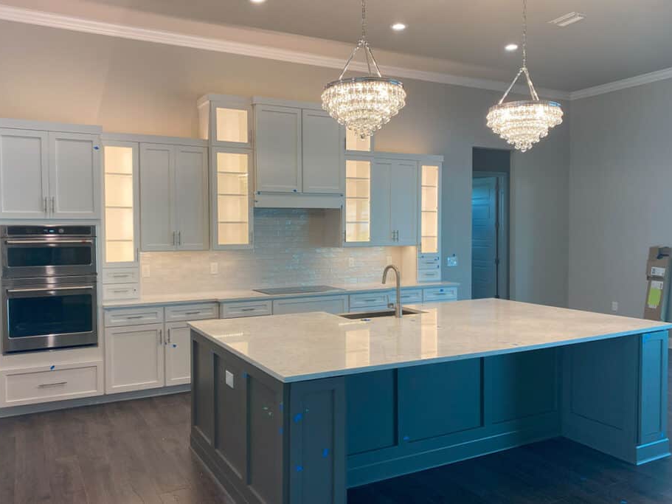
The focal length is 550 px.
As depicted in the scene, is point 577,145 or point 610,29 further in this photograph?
point 577,145

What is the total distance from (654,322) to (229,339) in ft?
9.15

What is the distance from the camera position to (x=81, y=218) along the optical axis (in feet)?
15.2

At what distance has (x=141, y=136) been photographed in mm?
5027

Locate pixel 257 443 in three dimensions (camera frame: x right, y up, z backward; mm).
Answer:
(-400, -976, -2824)

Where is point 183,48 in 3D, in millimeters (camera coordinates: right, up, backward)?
(-1532, 2041, -5518)

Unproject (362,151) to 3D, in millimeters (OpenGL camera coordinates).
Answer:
(294, 1120, -6202)

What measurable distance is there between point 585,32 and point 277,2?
305 cm

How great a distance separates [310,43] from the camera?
225 inches

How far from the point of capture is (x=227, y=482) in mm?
3172

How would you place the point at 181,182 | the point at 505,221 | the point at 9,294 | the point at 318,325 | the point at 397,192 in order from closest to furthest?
1. the point at 318,325
2. the point at 9,294
3. the point at 181,182
4. the point at 397,192
5. the point at 505,221

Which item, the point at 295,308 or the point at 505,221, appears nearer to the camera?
the point at 295,308

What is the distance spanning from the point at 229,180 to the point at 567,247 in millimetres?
5308

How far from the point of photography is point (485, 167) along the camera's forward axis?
7728 mm

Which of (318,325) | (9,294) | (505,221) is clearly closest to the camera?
(318,325)

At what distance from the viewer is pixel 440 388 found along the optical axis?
11.7 ft

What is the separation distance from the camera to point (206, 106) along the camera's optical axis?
17.6ft

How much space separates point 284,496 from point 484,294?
6129 millimetres

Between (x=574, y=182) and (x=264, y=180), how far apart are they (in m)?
4.97

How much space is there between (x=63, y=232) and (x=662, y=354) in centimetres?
458

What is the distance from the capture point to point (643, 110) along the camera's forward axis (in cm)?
727

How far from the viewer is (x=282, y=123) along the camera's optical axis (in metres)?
5.60

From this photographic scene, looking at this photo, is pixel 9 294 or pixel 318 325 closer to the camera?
pixel 318 325
